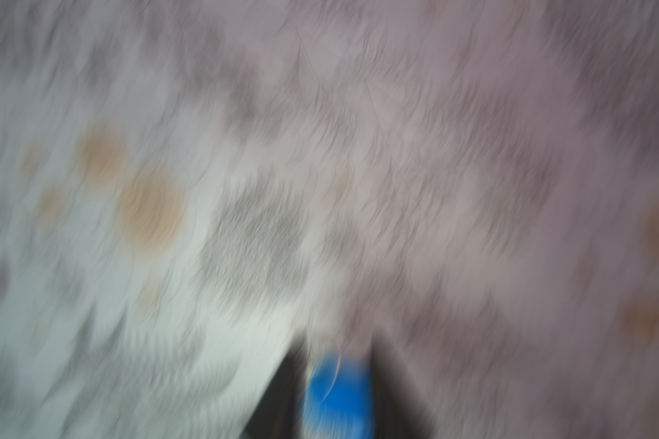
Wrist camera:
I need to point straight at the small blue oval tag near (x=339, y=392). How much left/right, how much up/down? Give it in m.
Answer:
Right 0.003 meters, down 0.034 meters
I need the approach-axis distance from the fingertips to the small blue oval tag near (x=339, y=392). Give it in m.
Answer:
0.007 meters
